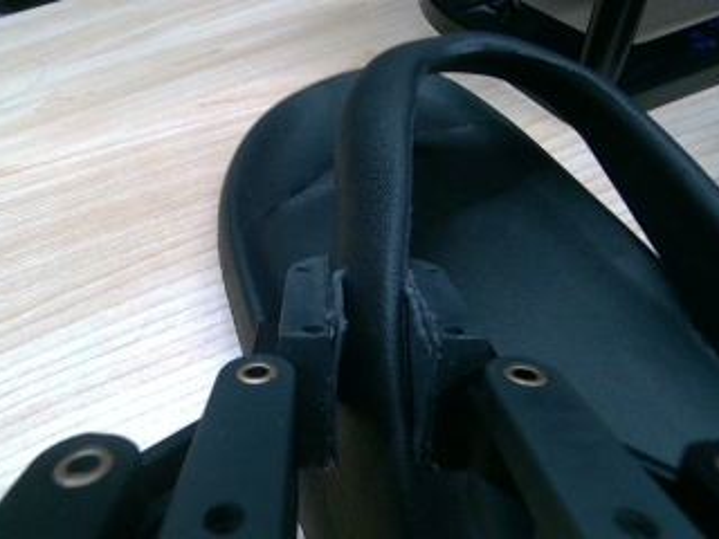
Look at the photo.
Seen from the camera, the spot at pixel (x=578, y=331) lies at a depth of 0.148 m.
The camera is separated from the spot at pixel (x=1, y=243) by 0.195 m.
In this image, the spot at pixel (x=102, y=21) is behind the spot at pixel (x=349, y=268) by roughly 0.245 m.
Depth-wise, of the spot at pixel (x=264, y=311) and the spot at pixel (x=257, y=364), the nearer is the spot at pixel (x=257, y=364).
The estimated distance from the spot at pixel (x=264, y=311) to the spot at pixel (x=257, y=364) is 0.070 m.
